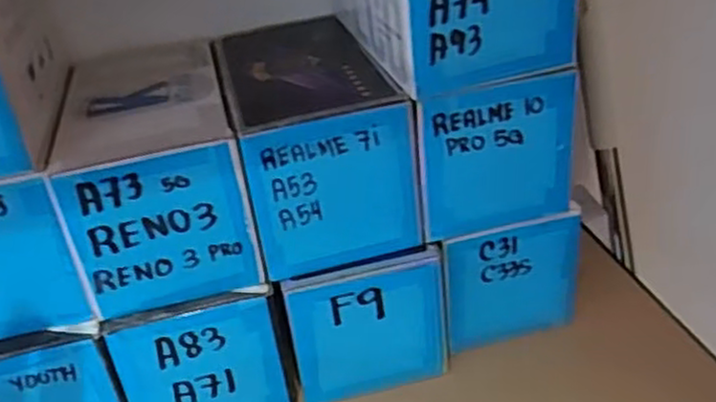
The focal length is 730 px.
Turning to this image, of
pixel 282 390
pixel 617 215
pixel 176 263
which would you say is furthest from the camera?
pixel 617 215

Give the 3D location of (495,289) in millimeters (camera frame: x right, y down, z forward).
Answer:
(89, 57, 475)

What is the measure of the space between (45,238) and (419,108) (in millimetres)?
212

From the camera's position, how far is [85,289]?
1.324 ft

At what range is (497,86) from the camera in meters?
0.403

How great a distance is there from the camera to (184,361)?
428 mm

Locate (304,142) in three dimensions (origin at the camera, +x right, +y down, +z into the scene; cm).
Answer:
(-2.8, -3.1, 39.2)

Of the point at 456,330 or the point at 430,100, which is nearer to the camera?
the point at 430,100

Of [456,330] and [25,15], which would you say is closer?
[25,15]

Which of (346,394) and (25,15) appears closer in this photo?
(25,15)

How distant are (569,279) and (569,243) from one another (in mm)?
33

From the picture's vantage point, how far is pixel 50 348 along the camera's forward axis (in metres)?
0.405

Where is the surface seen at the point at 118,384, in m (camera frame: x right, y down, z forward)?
(-0.139, 0.106, 0.425)

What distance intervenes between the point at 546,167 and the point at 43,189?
11.01 inches

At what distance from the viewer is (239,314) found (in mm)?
423

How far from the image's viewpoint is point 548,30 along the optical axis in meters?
0.393

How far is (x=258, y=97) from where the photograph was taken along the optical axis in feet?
1.403

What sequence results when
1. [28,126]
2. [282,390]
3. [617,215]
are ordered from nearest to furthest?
[28,126], [282,390], [617,215]

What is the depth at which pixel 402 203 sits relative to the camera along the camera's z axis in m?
0.423

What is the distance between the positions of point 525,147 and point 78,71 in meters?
0.301

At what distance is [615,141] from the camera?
607 mm

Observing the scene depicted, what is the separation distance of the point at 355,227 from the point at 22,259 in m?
0.182

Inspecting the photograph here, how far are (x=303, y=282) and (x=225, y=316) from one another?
4.9cm
